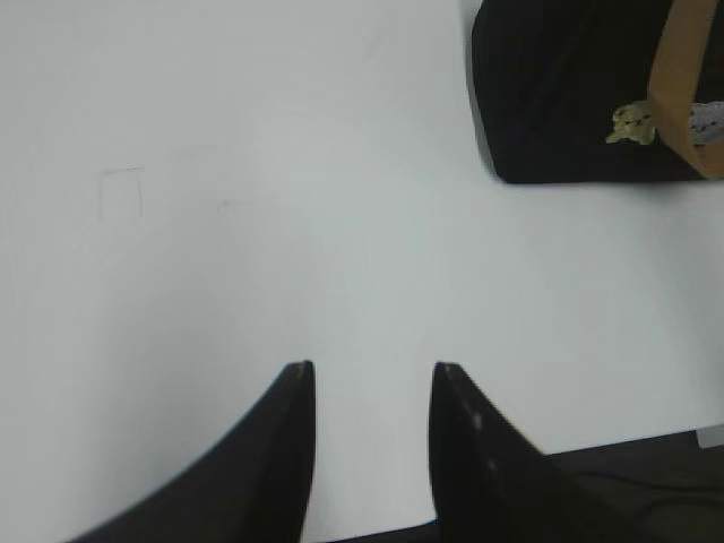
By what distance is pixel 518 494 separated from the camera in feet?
0.24

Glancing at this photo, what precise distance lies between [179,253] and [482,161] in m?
0.21

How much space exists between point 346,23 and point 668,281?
0.30 metres

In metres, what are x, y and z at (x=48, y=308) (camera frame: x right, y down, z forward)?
(-0.188, 0.031, 0.332)

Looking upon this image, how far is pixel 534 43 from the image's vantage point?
0.32m

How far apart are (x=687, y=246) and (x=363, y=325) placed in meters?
0.23

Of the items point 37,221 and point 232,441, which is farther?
point 37,221

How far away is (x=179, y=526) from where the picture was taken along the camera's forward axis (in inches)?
2.49

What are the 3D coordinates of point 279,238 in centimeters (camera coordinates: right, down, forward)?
(-5.5, -1.1, 36.0)

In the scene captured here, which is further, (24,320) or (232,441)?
(24,320)

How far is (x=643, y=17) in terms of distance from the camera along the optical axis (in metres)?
0.27

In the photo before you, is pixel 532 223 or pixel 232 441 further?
pixel 532 223

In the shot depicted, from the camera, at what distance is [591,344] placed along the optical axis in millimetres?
347

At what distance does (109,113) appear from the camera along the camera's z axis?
386 mm

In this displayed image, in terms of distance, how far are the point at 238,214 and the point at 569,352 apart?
0.23 metres

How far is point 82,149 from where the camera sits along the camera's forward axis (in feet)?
1.23

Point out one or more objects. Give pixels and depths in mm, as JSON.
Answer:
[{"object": "dark strip", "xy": [634, 464], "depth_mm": 334}]

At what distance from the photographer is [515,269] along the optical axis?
1.190 ft
